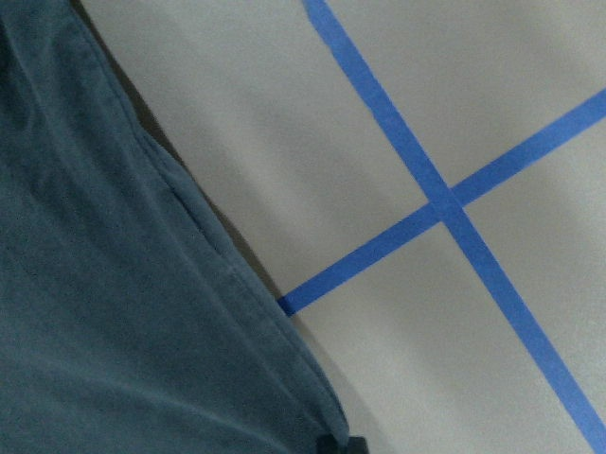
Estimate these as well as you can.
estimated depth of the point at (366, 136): 0.20 metres
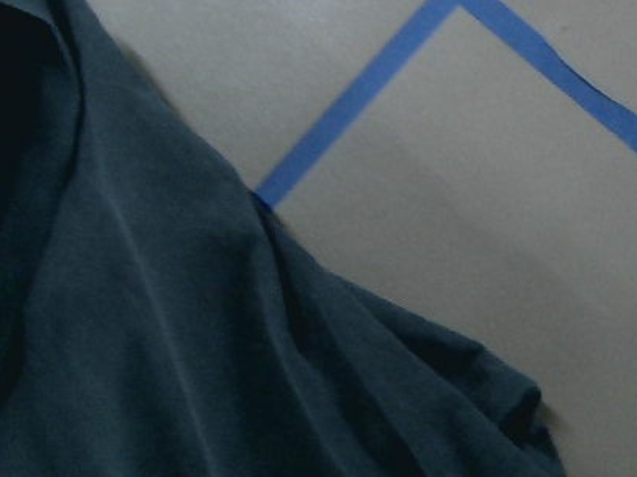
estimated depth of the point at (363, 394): 0.23 metres
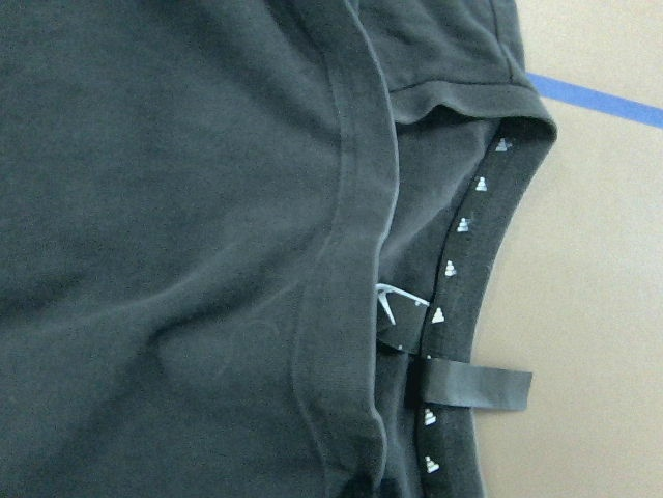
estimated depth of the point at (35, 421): 0.15 metres
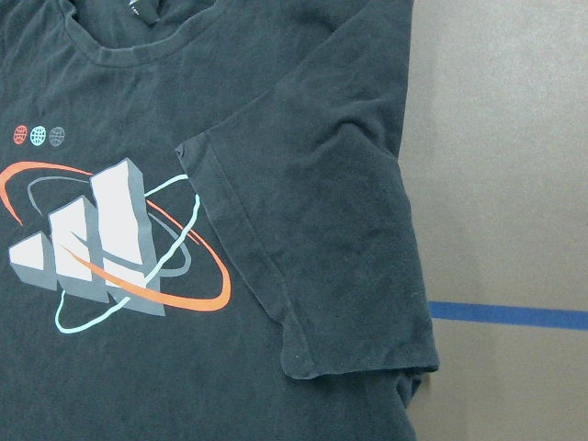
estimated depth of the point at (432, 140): 0.27 metres
